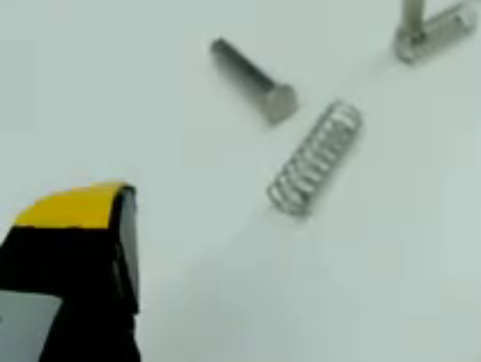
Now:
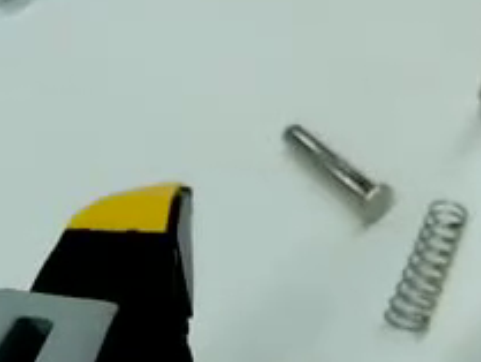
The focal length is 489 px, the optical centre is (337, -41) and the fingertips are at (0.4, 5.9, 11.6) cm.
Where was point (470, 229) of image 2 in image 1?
[361, 133]
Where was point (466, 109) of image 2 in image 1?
[379, 43]
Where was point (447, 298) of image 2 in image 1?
[331, 188]
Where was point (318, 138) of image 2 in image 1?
[241, 54]
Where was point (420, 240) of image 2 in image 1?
[312, 136]
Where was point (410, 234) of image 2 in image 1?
[305, 130]
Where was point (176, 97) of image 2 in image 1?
[124, 20]
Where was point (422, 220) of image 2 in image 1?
[318, 119]
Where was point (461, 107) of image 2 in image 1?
[375, 41]
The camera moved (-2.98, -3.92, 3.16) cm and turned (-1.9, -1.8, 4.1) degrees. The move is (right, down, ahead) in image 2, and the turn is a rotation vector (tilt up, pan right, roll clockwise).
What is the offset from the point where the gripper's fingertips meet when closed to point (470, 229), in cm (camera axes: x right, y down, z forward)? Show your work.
In image 1: (361, 133)
Lens distortion: too large to triangulate
Estimated depth: about 16.5 cm
Right of the camera: about 5.2 cm
Down from the camera: about 10.5 cm
Offset = (right, down, depth) - fingertips = (5.2, 10.5, 16.5) - (0.4, 5.9, 11.6) = (4.8, 4.6, 4.9) cm
Between the fingers? no
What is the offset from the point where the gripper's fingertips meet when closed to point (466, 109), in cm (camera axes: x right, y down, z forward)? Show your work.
In image 1: (379, 43)
Lens distortion: too large to triangulate
Estimated depth: about 22.5 cm
Right of the camera: about 6.3 cm
Down from the camera: about 7.3 cm
Offset = (right, down, depth) - fingertips = (6.3, 7.3, 22.5) - (0.4, 5.9, 11.6) = (5.9, 1.4, 10.9) cm
Between the fingers? no
